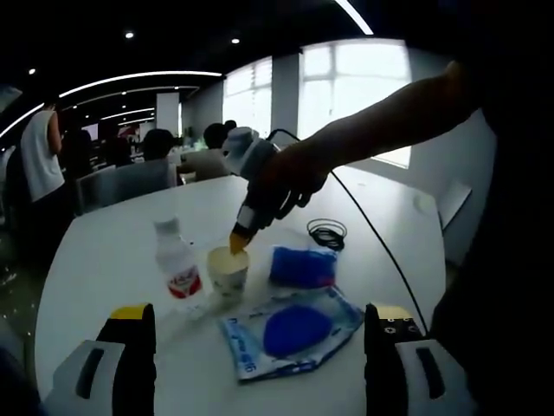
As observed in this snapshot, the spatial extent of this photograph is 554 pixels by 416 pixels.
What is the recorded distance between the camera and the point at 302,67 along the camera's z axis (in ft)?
6.812

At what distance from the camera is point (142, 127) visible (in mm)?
3948

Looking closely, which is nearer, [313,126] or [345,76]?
[345,76]

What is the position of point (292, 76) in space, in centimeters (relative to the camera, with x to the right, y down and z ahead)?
(35.6, -227.5, 224.3)

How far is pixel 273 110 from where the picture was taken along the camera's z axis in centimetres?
277.6

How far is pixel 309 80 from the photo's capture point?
6.975 feet

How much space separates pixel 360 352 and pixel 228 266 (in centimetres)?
25.2

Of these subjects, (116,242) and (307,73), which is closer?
(116,242)

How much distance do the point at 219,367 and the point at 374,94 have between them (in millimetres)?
2571

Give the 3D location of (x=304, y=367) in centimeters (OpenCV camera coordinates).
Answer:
(4.8, 20.7, 19.1)

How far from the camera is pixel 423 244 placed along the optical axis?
0.418 metres

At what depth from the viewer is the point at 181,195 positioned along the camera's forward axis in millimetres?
772

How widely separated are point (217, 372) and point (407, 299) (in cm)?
36.6

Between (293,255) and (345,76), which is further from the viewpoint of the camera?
(345,76)

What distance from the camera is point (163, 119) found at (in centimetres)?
397.9

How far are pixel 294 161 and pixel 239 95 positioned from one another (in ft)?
13.577

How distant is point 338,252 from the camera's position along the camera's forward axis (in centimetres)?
41.6

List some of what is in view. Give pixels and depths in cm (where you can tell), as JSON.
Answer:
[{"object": "small water bottle", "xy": [179, 268]}, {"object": "coiled black cable", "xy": [326, 233]}, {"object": "paper cup", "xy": [229, 270], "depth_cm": 27.3}, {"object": "white table", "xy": [104, 251]}, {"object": "blue packet", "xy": [301, 266], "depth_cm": 35.5}]
